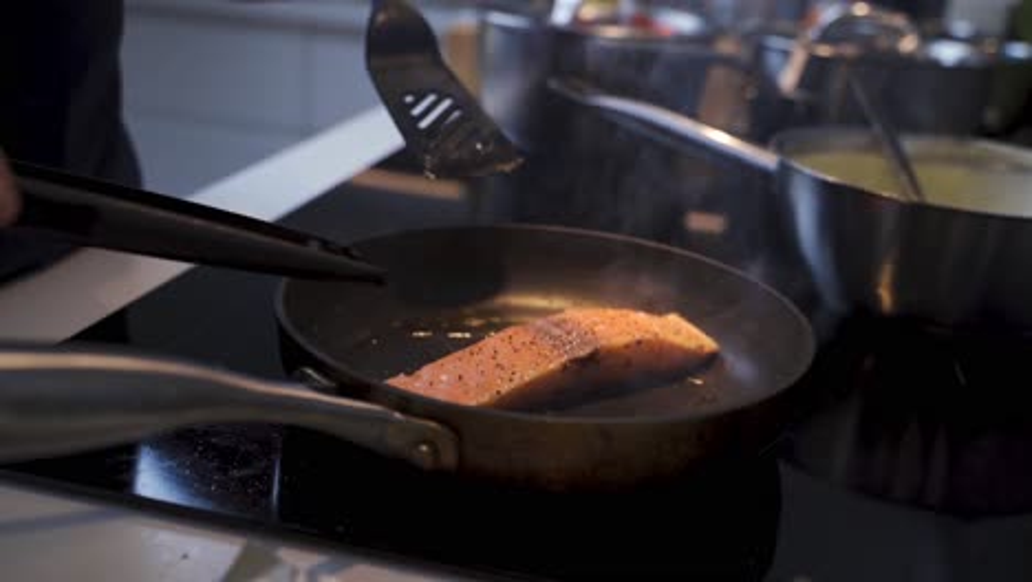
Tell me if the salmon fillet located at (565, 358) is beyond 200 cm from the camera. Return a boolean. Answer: false
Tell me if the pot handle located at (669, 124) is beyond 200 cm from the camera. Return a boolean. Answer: false
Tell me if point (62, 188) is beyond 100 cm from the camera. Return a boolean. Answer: false
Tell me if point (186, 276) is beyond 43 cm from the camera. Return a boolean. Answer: true
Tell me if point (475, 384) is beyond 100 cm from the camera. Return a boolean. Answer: false
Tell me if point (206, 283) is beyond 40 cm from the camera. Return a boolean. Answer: true
